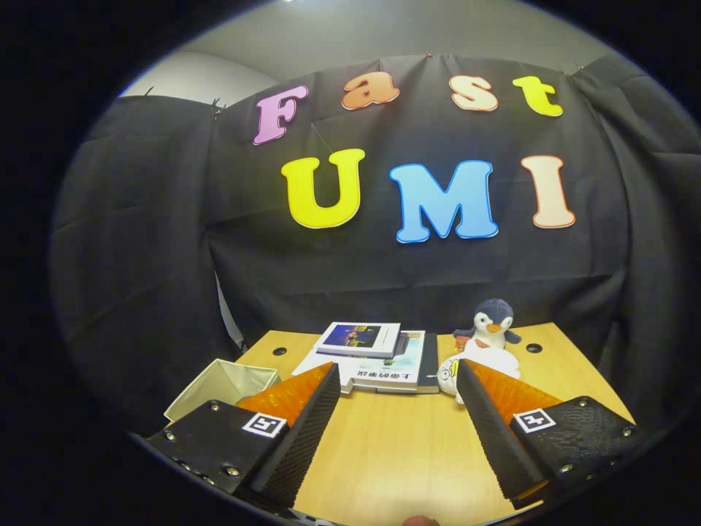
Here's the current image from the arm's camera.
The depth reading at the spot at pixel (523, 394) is 0.075 m.
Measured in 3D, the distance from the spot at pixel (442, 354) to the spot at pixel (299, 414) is 0.658 m.
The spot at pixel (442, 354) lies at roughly 0.625 m from the camera.
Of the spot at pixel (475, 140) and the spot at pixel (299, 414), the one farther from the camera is the spot at pixel (475, 140).
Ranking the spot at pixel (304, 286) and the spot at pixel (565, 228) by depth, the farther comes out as the spot at pixel (304, 286).
